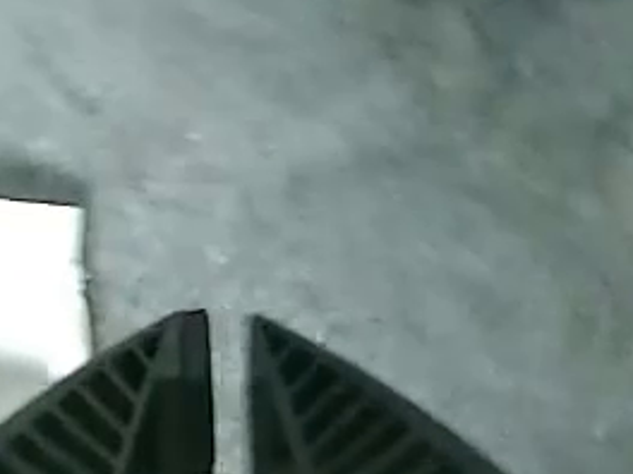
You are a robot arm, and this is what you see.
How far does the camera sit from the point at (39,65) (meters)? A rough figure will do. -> 0.26m
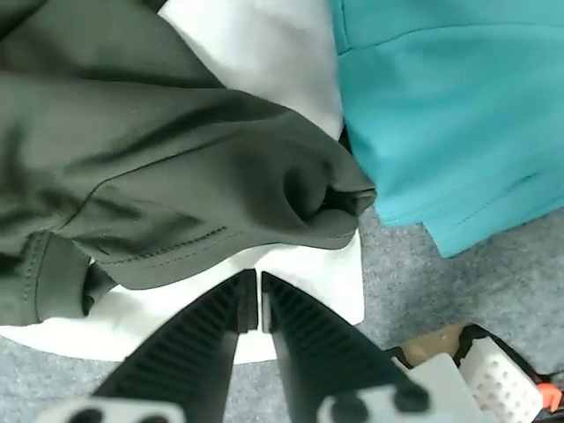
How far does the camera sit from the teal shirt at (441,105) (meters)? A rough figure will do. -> 0.17m
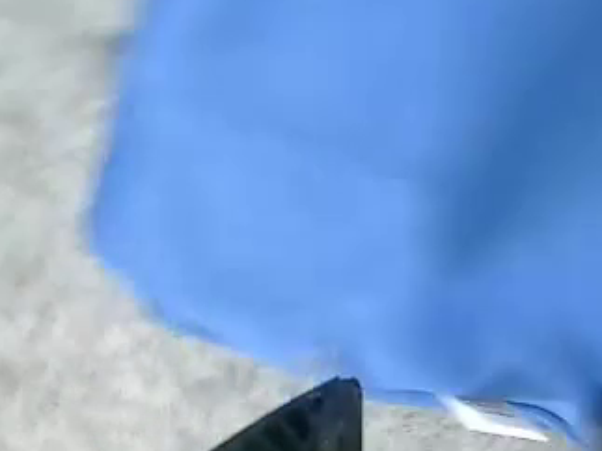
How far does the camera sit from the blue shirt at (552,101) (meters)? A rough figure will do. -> 0.15m
